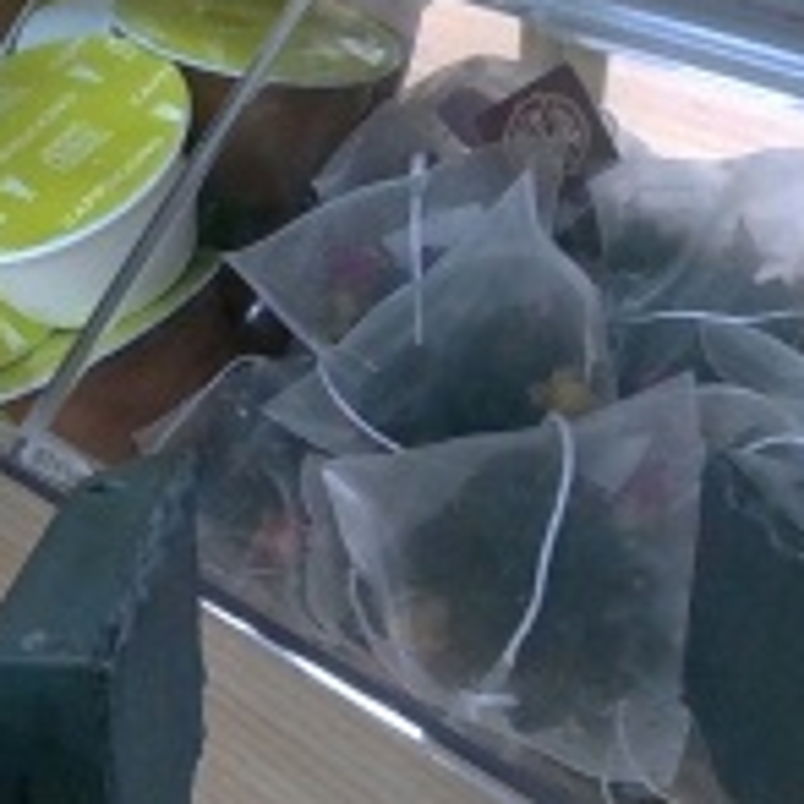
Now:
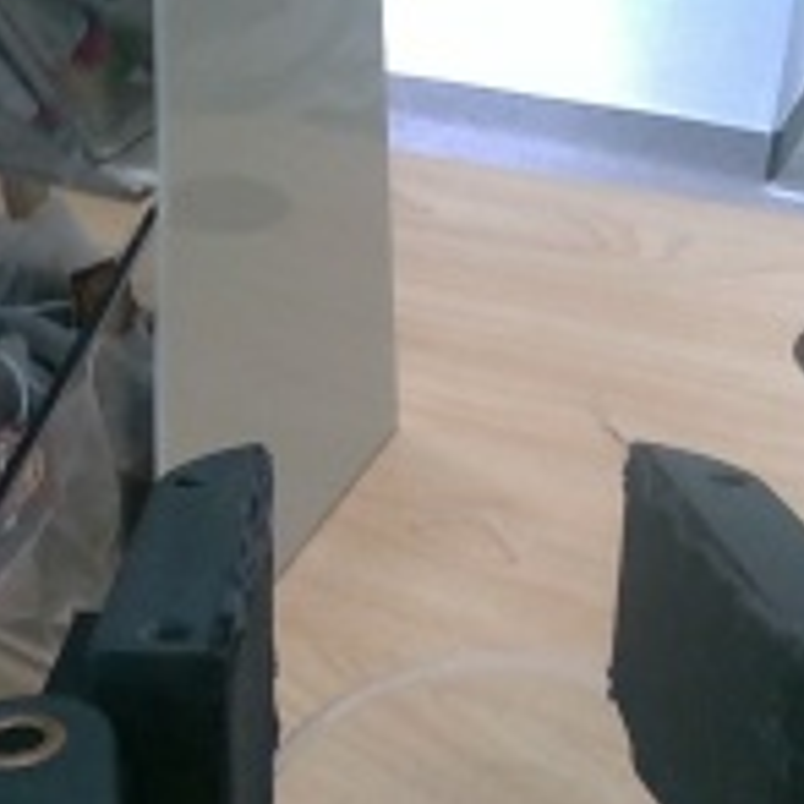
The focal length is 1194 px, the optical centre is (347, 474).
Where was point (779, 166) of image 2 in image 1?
out of view
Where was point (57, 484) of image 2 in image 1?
out of view
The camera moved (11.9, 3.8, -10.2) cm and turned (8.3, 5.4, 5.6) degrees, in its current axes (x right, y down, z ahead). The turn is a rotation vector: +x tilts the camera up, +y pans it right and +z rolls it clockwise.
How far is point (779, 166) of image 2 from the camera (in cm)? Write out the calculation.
Match in image 1: out of view, so can't triangulate
Estimated depth ≈ 179.8 cm
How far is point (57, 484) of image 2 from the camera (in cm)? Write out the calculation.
Match in image 1: out of view, so can't triangulate
Estimated depth ≈ 23.7 cm
